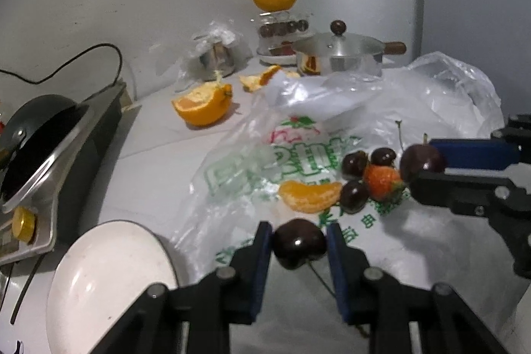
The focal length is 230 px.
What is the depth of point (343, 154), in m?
0.251
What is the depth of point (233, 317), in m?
0.065
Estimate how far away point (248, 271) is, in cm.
8.1
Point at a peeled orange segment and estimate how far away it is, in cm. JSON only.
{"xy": [311, 196], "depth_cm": 19.5}
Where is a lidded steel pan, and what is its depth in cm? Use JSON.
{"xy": [339, 57], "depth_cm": 32.7}
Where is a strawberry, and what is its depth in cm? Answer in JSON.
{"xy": [383, 181], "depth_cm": 18.8}
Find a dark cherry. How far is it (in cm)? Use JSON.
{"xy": [299, 244], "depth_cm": 10.9}
